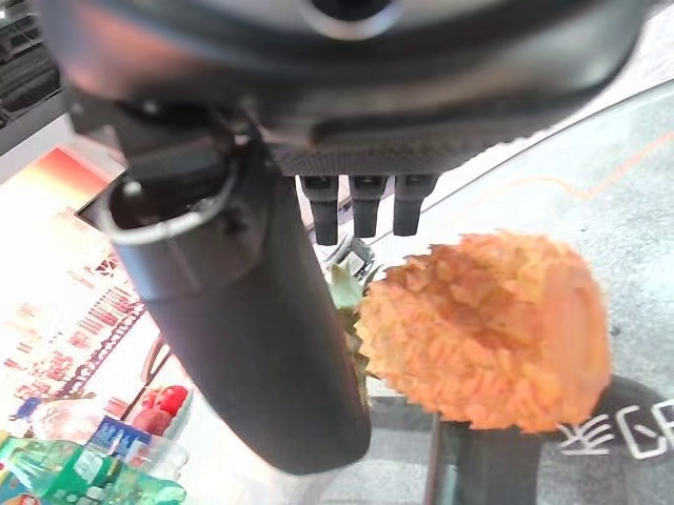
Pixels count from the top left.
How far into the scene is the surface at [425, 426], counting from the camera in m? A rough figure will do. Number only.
0.21
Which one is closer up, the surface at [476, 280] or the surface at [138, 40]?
surface at [138, 40]
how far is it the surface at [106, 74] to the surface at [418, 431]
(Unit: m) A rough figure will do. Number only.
0.23
